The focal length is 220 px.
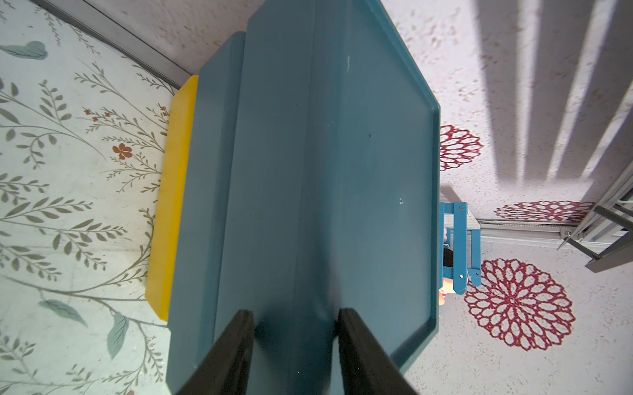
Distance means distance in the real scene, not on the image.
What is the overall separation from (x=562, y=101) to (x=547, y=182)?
235mm

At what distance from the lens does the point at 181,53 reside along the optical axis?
10.05 inches

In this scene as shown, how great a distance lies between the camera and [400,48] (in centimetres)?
15.6

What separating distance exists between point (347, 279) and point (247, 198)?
6.1 cm

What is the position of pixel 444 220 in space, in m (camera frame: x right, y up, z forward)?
(0.330, -0.054, 0.508)

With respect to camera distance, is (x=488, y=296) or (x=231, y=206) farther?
(x=488, y=296)

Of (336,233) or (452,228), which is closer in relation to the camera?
(336,233)

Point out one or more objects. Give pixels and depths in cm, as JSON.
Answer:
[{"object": "yellow strip", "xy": [171, 205], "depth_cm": 18.3}]

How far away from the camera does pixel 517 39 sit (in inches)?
7.62

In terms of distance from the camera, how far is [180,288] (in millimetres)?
154

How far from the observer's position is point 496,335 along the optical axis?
0.628m

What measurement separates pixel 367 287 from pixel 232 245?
0.075 metres

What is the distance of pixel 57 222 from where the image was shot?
183mm

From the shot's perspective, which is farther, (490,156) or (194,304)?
(490,156)

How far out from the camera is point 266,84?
115mm

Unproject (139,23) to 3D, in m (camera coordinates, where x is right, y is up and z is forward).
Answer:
(-0.165, 0.166, 0.227)

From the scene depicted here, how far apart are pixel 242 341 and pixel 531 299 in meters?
0.873

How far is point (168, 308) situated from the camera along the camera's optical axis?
0.175 meters
